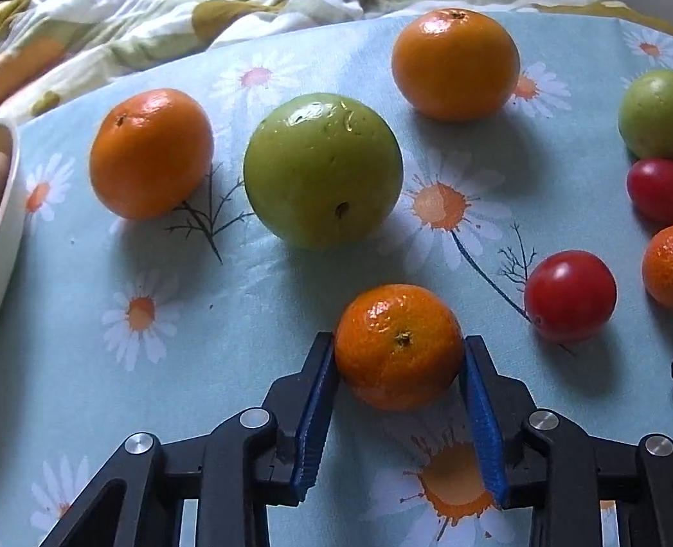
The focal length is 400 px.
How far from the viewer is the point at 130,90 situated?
0.218 m

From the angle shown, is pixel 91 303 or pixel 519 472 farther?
pixel 91 303

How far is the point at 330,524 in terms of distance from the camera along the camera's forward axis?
10.7 centimetres

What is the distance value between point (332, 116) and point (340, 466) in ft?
0.357

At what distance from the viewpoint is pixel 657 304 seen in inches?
4.75

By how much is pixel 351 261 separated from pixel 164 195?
0.256 feet

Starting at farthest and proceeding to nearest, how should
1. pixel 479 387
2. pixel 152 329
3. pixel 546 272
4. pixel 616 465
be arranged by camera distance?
pixel 152 329
pixel 546 272
pixel 479 387
pixel 616 465

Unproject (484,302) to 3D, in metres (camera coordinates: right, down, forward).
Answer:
(0.052, 0.011, 0.133)

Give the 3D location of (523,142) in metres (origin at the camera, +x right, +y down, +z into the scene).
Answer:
(0.086, -0.061, 0.162)

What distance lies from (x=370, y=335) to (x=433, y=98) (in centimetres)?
10.6

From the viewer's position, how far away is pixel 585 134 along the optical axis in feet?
0.530

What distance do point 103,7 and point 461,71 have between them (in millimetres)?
859

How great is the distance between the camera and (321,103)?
117 millimetres

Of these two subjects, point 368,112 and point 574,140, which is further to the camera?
point 574,140

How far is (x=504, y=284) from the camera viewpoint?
135 millimetres

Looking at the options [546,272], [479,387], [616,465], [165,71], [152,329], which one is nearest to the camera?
[616,465]

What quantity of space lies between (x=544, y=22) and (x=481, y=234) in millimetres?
197

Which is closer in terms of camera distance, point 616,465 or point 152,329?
point 616,465

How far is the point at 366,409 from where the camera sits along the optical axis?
0.122 m

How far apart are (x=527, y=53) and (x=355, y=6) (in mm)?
453

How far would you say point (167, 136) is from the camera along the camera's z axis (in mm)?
135

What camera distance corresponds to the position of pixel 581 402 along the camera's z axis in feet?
0.366

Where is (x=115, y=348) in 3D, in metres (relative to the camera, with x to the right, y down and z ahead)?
(-0.091, 0.031, 0.142)
